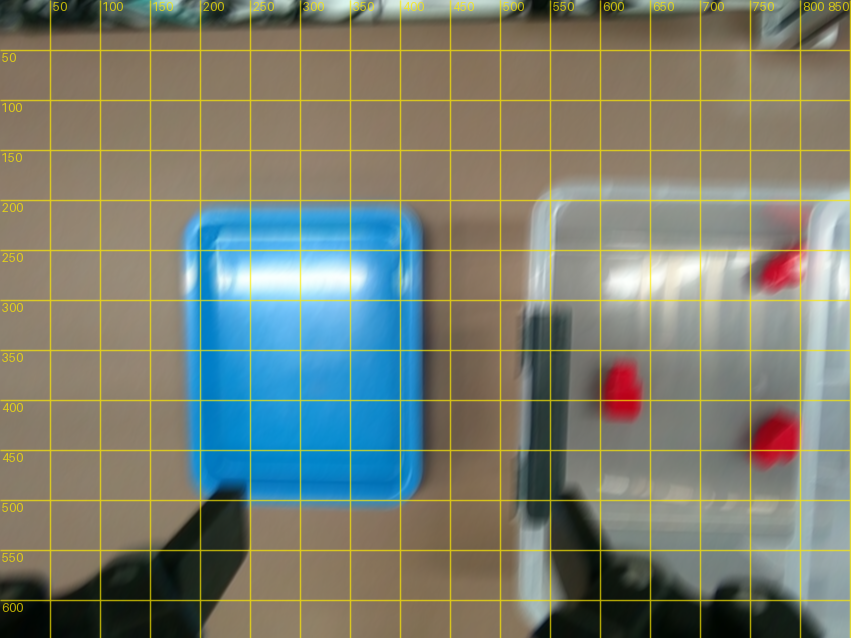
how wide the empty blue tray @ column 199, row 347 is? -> Around 10.4 inches
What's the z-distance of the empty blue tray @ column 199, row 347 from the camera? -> Around 22.9 inches
